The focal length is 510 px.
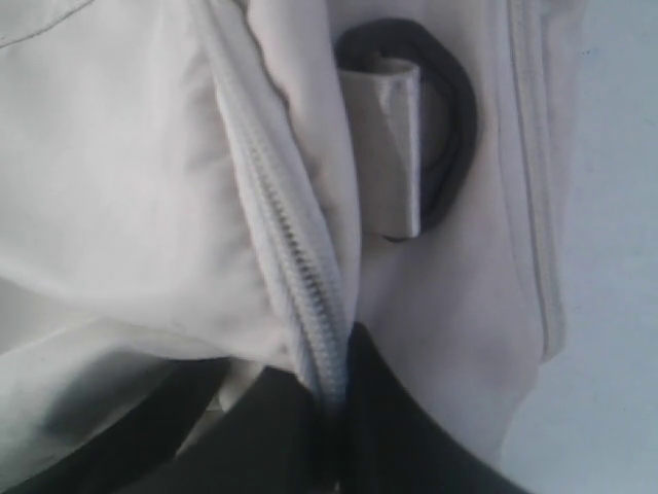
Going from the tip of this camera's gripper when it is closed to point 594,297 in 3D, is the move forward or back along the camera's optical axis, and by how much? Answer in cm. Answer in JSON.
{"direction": "forward", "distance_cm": 17.4}

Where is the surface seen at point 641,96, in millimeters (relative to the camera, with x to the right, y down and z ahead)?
(169, -69, 275)

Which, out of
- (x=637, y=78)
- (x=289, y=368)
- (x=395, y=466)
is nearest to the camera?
(x=395, y=466)

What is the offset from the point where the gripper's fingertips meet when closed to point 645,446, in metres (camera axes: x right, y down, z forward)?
(0.190, 0.100, 0.184)

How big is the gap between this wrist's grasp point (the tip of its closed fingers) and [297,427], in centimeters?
4.5

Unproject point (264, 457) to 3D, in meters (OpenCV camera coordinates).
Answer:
(-0.008, 0.030, 0.066)

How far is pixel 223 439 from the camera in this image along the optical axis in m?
0.070

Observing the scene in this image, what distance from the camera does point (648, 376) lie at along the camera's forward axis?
298 mm

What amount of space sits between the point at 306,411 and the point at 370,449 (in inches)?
0.59

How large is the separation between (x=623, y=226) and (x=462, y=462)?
26.7 centimetres

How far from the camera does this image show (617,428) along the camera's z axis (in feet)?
1.000

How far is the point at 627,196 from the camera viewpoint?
0.285 metres

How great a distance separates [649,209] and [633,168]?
2.5 cm

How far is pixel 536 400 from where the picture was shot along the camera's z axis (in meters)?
0.308

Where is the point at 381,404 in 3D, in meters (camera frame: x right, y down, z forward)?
(0.009, 0.029, 0.082)

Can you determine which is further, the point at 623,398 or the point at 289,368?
the point at 623,398

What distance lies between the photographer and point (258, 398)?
82 mm

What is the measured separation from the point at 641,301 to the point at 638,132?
0.313ft

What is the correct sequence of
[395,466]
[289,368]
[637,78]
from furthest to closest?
[637,78] > [289,368] > [395,466]

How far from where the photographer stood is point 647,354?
0.296m

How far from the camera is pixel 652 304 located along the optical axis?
292 mm

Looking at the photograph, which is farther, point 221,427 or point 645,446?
point 645,446

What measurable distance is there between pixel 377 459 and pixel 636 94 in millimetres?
282

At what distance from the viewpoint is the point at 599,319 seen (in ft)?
0.970

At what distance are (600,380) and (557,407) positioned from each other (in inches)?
1.16

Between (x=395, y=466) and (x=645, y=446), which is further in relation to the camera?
(x=645, y=446)

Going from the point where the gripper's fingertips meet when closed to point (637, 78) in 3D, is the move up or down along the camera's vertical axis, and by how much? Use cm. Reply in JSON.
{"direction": "up", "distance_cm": 11.0}
